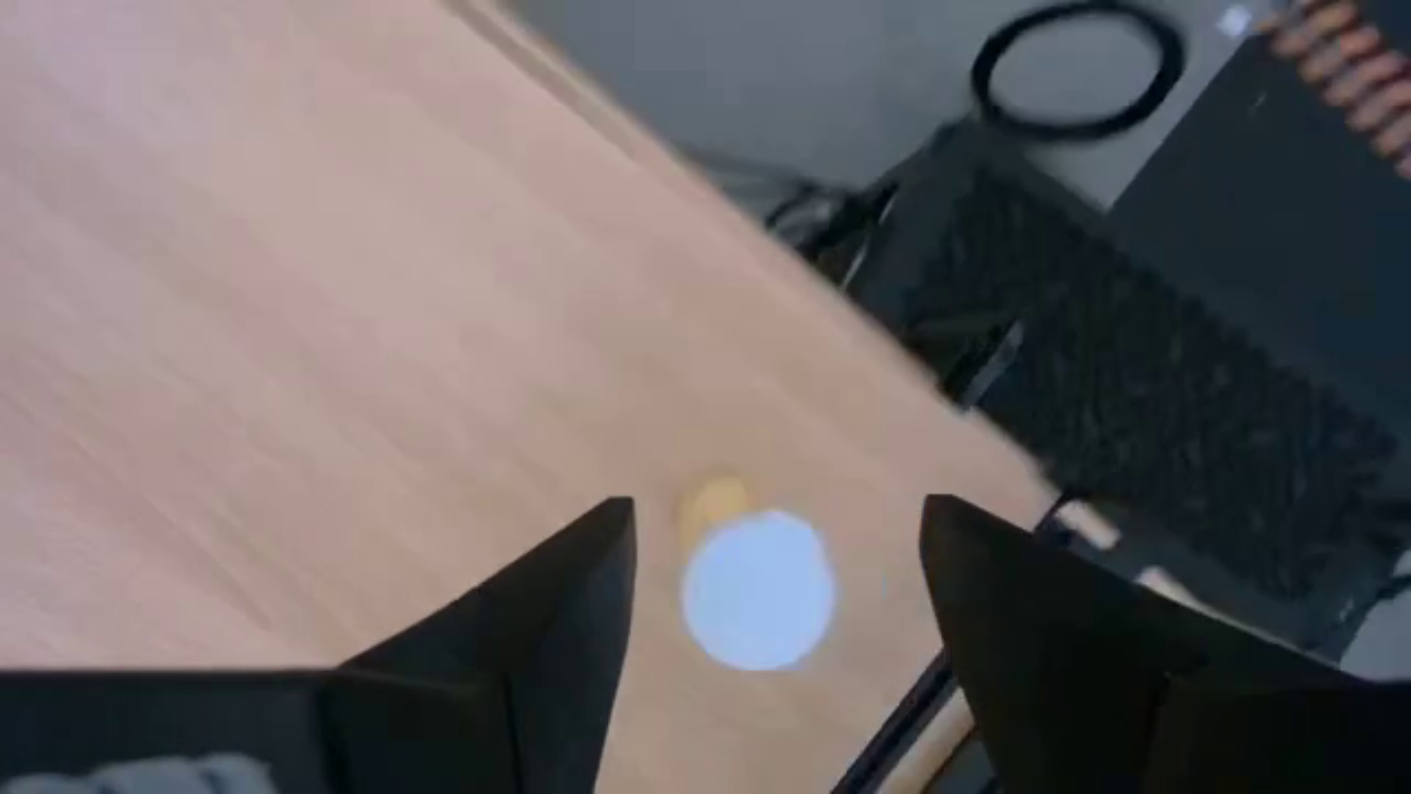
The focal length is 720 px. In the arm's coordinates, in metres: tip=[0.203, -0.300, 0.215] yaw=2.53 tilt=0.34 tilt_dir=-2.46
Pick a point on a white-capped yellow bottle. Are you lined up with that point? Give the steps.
White-capped yellow bottle: at (757, 585)
Where the gripper would land: (760, 503)
Error right in the image ~ -0.002 m
Error up in the image ~ -0.013 m
Image right, in the arm's axes = (cos(yaw), sin(yaw)) = (cos(2.53), sin(2.53)) = (-0.819, 0.574)
Image up, in the arm's axes = (-sin(yaw), cos(yaw)) = (-0.574, -0.819)
Move = error right * image right + error up * image up = -0.002 * (-0.819, 0.574) + (-0.013) * (-0.574, -0.819) = (0.009, 0.009) m
Target = tip + move = (0.203, -0.300) + (0.009, 0.009) = (0.212, -0.291) m
Length of the move = sqrt(0.009**2 + 0.009**2) = 0.013 m
Lined up (within 0.02 m)? 0.013 < 0.02, so yes
